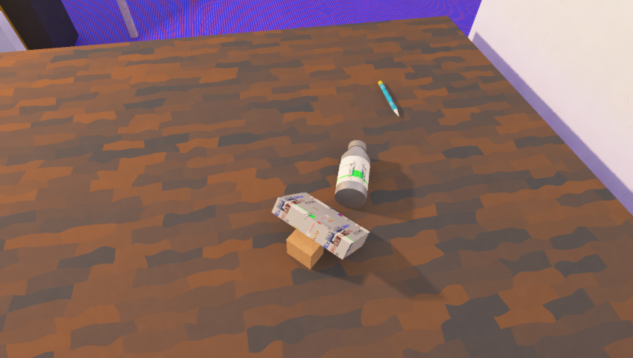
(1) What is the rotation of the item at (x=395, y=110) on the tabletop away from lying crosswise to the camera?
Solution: approximately 77°
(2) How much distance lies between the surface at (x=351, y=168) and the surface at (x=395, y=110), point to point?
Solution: approximately 21.8 centimetres
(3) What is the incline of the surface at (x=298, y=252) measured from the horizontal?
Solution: approximately 89°
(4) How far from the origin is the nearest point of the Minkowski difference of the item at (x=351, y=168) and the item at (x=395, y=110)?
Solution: approximately 13.1 centimetres
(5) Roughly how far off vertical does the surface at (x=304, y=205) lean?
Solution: approximately 50°
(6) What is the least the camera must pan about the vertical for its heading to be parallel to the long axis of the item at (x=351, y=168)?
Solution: approximately 8°
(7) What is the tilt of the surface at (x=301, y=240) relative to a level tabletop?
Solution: approximately 0°
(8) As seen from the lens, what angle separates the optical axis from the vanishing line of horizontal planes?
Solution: approximately 50°
